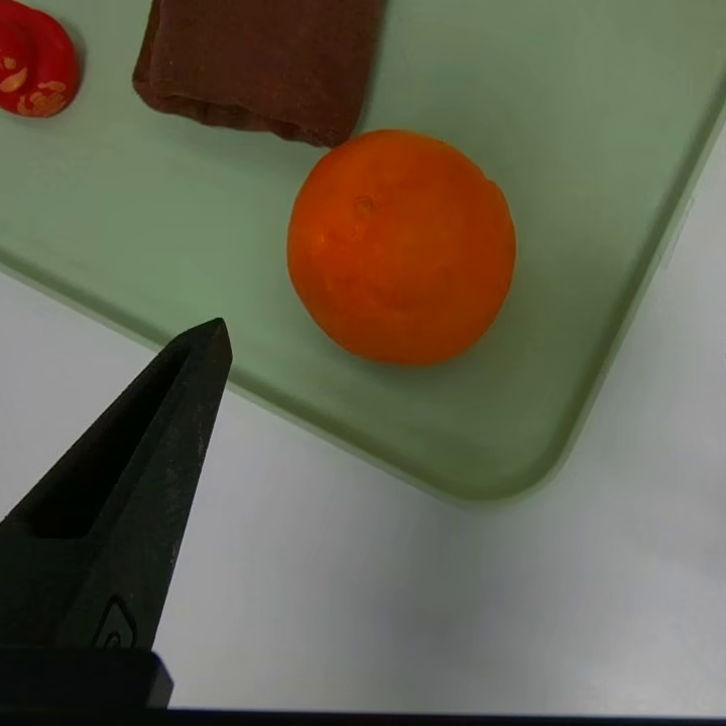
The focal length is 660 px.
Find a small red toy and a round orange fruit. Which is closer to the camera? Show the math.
Small red toy: pixel (20, 58), depth ≈ 26.7 cm
Round orange fruit: pixel (402, 244), depth ≈ 18.9 cm
Depths: 18.9 < 26.7
Closer: round orange fruit
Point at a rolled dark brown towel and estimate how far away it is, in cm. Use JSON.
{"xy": [260, 62], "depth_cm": 22.5}
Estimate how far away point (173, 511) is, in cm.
9.4
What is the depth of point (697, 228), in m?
0.247
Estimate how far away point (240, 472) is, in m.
0.266
